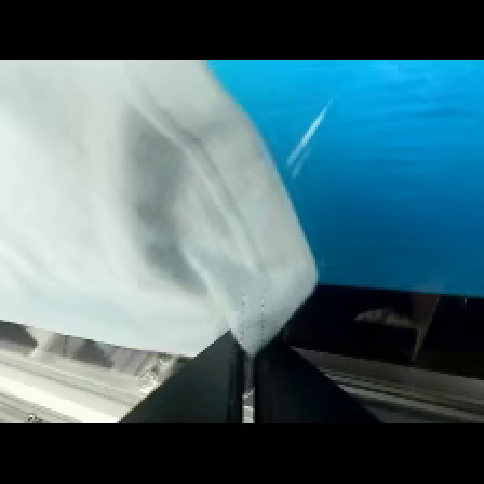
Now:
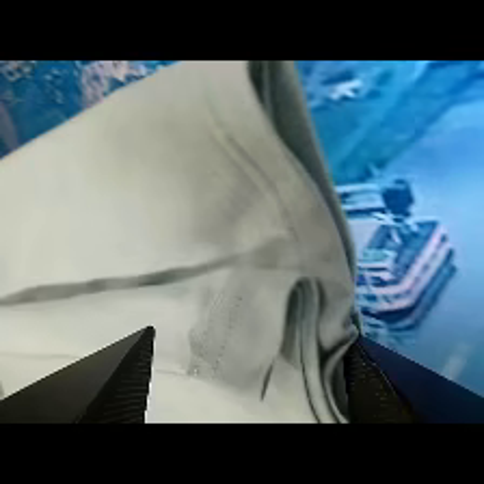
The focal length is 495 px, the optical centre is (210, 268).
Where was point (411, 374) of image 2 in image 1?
on the gripper
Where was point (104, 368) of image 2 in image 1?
on the gripper
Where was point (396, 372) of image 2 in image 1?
on the gripper
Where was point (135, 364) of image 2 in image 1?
on the gripper
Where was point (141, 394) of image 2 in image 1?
on the gripper
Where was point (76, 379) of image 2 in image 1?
on the gripper
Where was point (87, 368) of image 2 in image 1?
on the gripper
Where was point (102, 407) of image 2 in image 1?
on the gripper
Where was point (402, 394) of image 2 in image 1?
on the gripper
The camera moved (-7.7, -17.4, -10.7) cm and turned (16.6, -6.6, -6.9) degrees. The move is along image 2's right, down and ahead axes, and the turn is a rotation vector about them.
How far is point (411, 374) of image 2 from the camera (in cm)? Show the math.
Match in image 1: it moves with the camera, so can't triangulate
Depth by eye ≈ 12.5 cm
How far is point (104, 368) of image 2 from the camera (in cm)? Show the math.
Match in image 1: it moves with the camera, so can't triangulate
Depth by eye ≈ 13.1 cm
